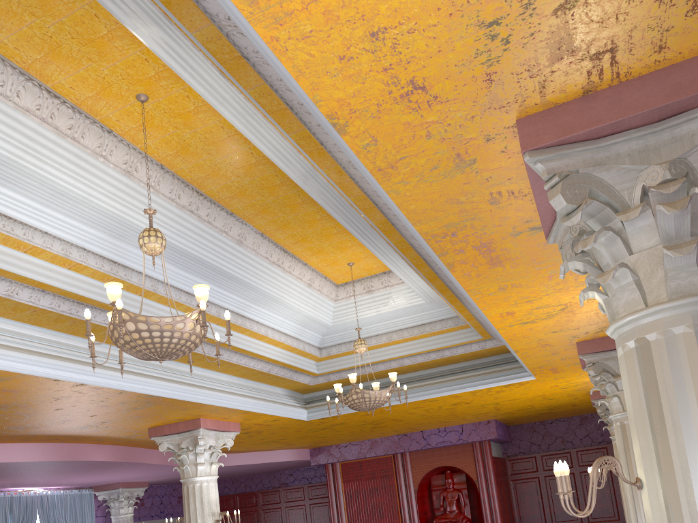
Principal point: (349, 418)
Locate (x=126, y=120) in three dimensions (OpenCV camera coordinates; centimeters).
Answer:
(-179, -240, 470)

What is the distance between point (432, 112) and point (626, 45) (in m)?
0.73

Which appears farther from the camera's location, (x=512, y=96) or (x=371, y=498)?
(x=371, y=498)

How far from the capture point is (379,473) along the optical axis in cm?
1531

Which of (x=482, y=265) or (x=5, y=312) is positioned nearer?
(x=482, y=265)

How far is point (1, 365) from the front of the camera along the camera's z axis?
5.22 meters

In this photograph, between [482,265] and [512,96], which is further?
[482,265]

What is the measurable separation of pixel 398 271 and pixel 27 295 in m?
4.09

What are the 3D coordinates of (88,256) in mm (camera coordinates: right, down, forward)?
(-2397, -1494, 5382)

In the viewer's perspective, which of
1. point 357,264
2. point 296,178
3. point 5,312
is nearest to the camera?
point 296,178

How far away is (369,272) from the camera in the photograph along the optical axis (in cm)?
841

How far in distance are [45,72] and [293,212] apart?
282 centimetres

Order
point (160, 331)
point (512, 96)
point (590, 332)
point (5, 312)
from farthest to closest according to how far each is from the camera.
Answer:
point (590, 332), point (5, 312), point (160, 331), point (512, 96)

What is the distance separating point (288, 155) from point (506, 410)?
903 centimetres

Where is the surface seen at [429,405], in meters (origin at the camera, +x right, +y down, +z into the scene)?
(1.45, -0.23, 10.45)

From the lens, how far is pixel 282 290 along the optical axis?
768 centimetres

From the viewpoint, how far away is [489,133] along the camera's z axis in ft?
8.44

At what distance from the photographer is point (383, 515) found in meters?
15.1

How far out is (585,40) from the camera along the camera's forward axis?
6.86 ft

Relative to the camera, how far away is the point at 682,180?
2.34 m

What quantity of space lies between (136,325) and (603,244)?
2.86 m

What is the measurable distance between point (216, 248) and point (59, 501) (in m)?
11.3

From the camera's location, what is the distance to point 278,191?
19.7 feet
